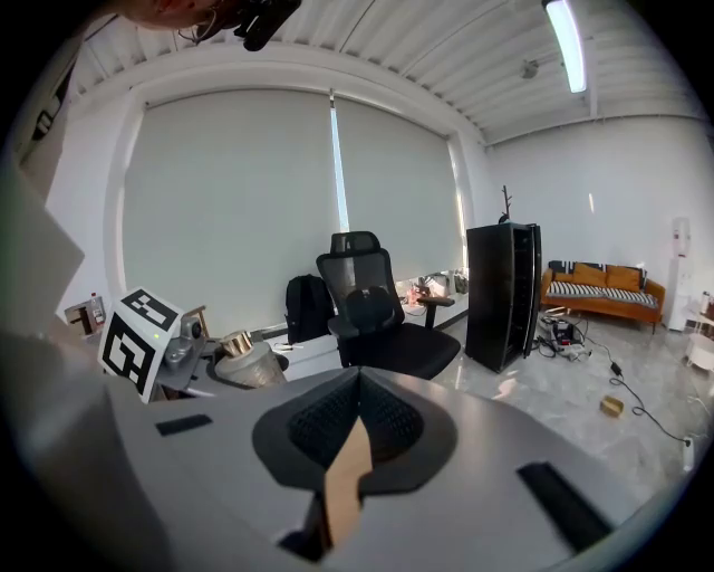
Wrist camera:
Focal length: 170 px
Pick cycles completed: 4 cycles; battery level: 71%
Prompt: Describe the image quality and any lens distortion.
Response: The picture has strong fisheye distortion with dark corners, and it looks a little soft.

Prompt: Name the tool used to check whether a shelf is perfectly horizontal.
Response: A spirit level

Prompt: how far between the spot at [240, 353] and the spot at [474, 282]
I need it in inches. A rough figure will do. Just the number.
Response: 56

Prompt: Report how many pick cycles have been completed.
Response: 4 cycles

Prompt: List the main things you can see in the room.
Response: There is a black mesh office chair, a black backpack, a black cabinet, a wooden sofa with cushions, window blinds and a cube with black and white markers.

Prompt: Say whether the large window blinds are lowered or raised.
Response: The blinds are lowered, with a narrow strip of light showing between them.

